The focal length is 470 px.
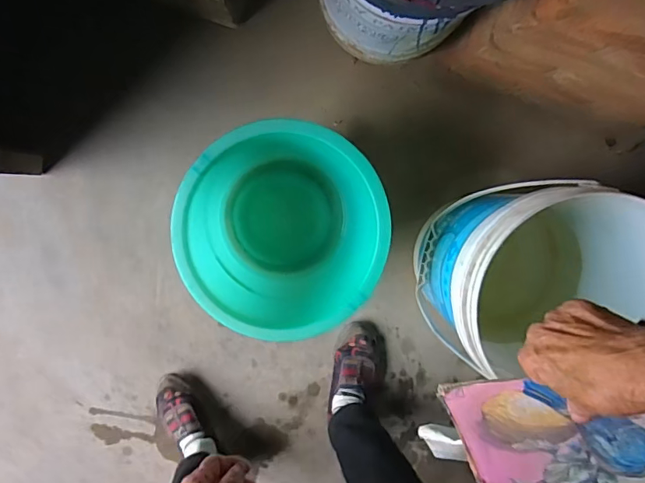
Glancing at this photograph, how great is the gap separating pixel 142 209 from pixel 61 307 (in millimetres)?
258

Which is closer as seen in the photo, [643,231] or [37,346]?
[643,231]

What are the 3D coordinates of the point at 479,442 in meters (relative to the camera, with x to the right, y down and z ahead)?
(0.145, 0.189, 0.460)

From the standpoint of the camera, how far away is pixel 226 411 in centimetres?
94.3

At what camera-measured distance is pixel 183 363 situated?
0.926 m

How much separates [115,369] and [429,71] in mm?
846

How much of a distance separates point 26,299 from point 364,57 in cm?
81.0

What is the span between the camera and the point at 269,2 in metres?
0.821

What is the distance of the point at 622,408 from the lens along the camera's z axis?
32.8cm

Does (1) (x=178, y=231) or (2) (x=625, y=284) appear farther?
(2) (x=625, y=284)

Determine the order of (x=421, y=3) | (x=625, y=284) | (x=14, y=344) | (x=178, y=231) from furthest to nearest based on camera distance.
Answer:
(x=14, y=344), (x=625, y=284), (x=178, y=231), (x=421, y=3)

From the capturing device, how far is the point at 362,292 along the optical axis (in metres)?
0.672

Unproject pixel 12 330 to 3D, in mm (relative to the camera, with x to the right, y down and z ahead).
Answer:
(-629, 181, 894)

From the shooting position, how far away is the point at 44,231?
867mm

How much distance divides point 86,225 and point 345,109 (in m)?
0.550

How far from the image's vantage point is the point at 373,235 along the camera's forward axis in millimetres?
676

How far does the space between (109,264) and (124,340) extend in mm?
156

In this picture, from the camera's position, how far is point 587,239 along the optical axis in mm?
790

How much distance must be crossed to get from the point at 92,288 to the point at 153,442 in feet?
1.135

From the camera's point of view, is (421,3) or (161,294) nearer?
(421,3)

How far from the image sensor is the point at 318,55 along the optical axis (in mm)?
860

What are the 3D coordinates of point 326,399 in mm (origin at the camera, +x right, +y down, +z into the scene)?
(2, 318, 954)

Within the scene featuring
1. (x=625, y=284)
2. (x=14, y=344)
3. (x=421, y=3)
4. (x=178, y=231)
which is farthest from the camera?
(x=14, y=344)
